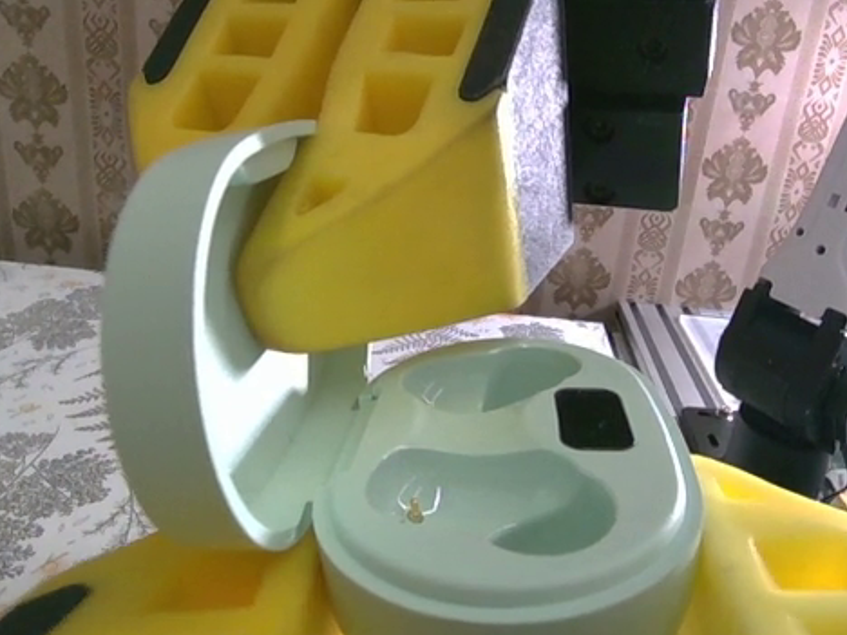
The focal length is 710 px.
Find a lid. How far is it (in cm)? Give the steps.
Pixel: (228, 451)
Edge pixels: (188, 147), (271, 549)
Size in pixels = sqrt((271 - 188)**2 + (549 - 147)**2) = 410 px
Physical size ~ 4.0 cm
Depth = focal length * physical size / size in pixels = 710 * 4.0 / 410 = 6.9 cm
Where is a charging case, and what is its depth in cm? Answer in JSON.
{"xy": [498, 496], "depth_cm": 7.9}
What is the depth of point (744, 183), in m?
0.728
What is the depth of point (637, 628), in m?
0.068
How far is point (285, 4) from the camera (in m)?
0.104
